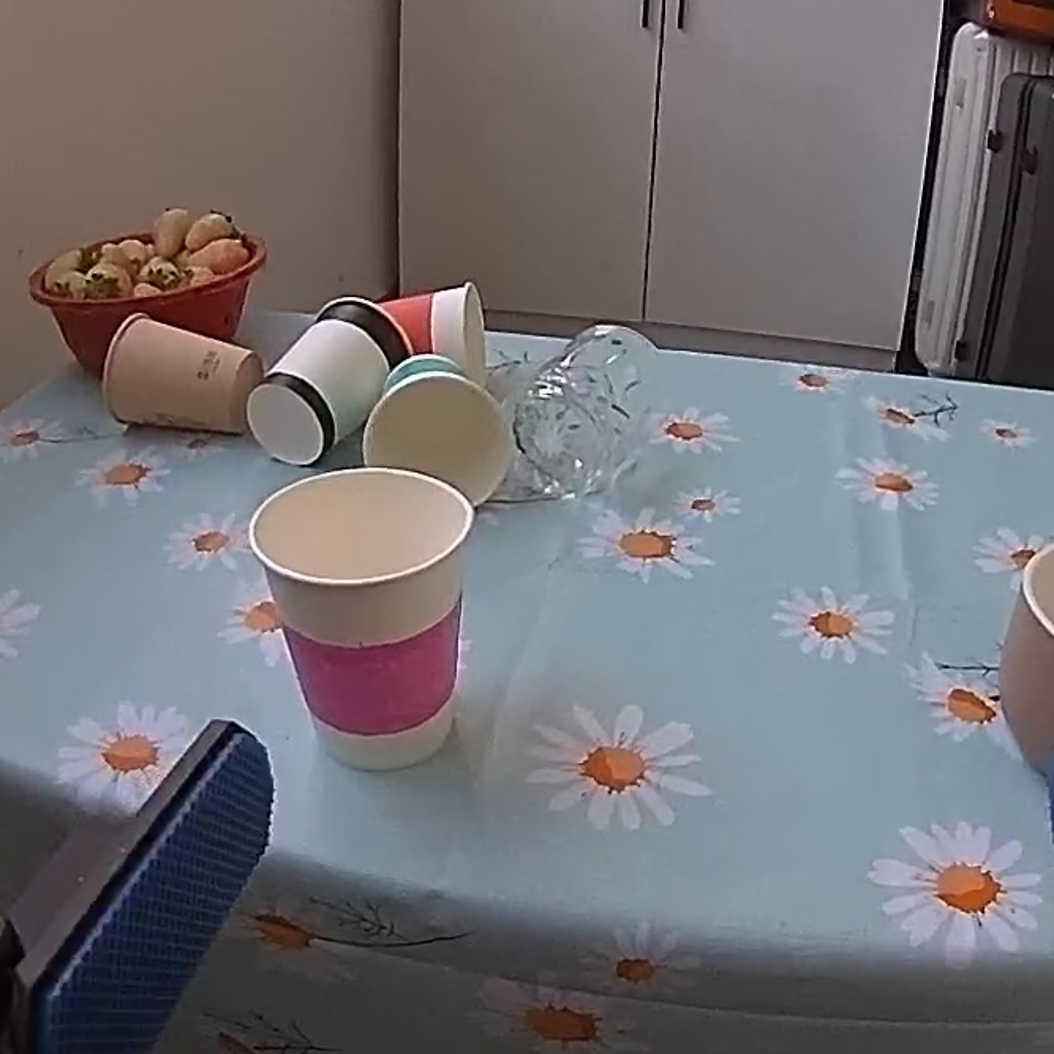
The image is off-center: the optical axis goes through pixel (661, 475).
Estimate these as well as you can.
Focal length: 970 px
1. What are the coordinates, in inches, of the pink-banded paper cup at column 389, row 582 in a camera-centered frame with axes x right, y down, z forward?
(-3.1, 1.4, 11.3)
